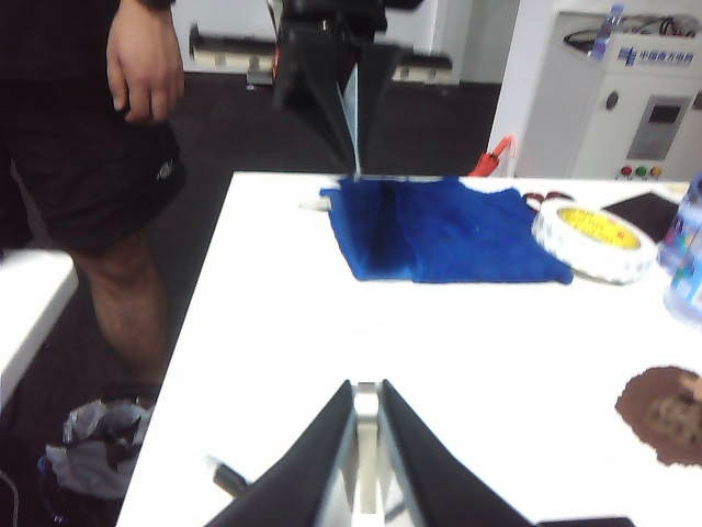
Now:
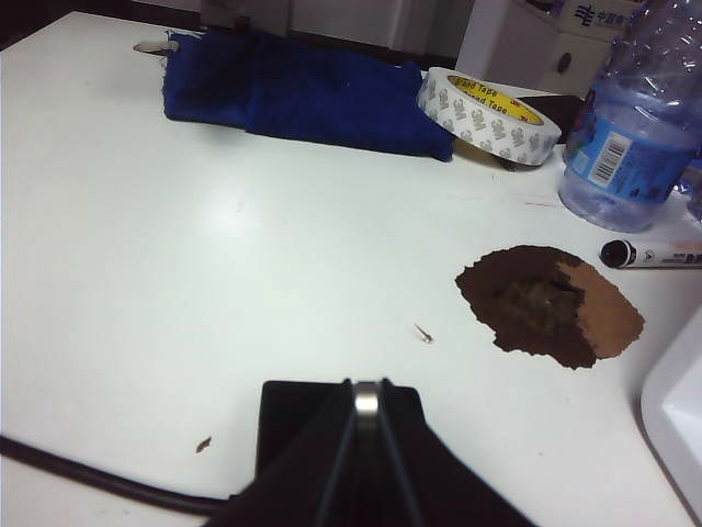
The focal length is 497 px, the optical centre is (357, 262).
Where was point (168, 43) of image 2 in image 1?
[322, 201]
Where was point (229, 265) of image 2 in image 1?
[460, 415]
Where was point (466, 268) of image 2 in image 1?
[619, 396]
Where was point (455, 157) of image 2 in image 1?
[574, 279]
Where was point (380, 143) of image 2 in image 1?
[515, 279]
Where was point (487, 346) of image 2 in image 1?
[652, 463]
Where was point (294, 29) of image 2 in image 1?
hidden
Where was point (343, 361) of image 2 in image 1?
[565, 488]
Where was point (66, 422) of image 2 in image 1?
out of view
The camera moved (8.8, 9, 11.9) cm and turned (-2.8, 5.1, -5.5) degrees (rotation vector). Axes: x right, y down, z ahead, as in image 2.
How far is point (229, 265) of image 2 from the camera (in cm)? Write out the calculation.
Match in image 1: (460, 415)
Lens distortion: small
Corrected for the turn = (460, 415) rotated by (2.8, -5.1, 5.5) degrees = (400, 394)
Disparity in x = 400 - 229 = 171 px
Pixels from centre = 400 - 357 = 43 px
Depth = (focal length * move right - pixels from centre * move ahead) / disparity = (497 * 8.8 - 43 * 11.9) / 171 = (4373.6 - 511.7) / 171 = 3861.9 / 171 = 22.6 cm
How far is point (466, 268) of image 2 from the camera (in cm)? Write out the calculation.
Match in image 1: (619, 396)
Lens distortion: small
Corrected for the turn = (619, 396) rotated by (2.8, -5.1, 5.5) degrees = (550, 387)
Disparity in y = 387 - 268 = 119 px
Pixels from centre = 387 - 262 = 125 px
Depth = (focal length * move down - pixels from centre * move ahead) / disparity = (497 * 9 - 125 * 11.9) / 119 = (4473 - 1487.5) / 119 = 2985.5 / 119 = 25.1 cm
